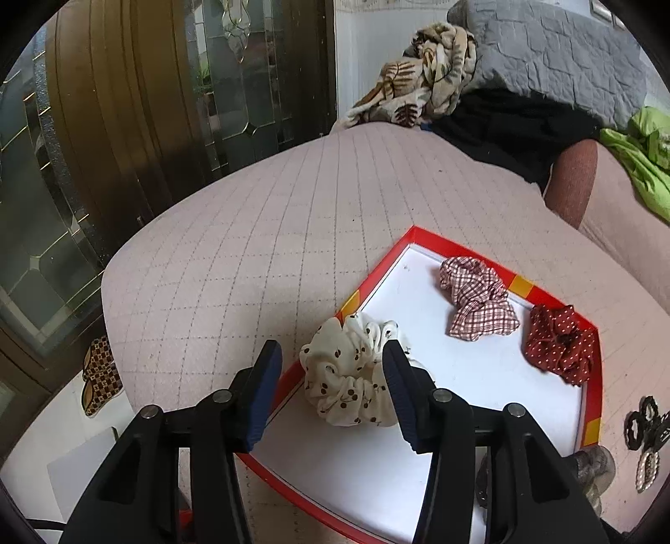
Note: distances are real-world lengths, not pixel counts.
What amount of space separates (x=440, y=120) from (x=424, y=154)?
0.209 meters

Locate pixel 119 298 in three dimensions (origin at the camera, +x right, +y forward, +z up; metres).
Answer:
(-0.283, 0.255, -0.024)

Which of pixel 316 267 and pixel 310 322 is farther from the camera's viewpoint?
pixel 316 267

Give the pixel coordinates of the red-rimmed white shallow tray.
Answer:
(591, 402)

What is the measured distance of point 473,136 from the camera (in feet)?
1.629

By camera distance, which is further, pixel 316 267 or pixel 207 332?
pixel 316 267

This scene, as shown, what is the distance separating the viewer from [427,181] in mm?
407

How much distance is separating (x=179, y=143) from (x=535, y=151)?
3.124ft

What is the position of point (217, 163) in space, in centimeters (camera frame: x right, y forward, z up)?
(-38.2, 72.4, 38.4)

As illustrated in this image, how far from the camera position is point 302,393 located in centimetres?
17.3

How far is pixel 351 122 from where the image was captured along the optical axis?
0.646 m

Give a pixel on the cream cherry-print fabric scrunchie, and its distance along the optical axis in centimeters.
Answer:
(352, 373), 15.0 centimeters

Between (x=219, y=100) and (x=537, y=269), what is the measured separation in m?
0.896

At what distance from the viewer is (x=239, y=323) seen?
0.718ft

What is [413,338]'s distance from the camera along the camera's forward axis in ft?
0.662

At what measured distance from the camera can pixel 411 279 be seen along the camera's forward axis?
9.72 inches

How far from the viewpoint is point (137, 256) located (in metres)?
0.304

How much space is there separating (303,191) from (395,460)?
1.205 feet

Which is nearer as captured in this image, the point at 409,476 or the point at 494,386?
the point at 409,476
